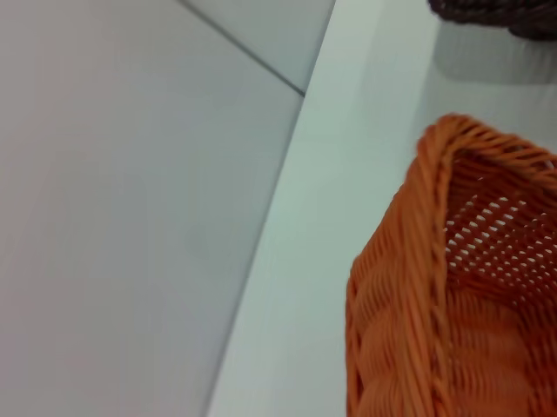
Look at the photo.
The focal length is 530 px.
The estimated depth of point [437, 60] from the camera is 431 mm.
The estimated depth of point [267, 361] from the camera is 487 mm.
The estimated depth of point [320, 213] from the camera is 484 mm.
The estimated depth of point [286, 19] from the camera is 513 mm.
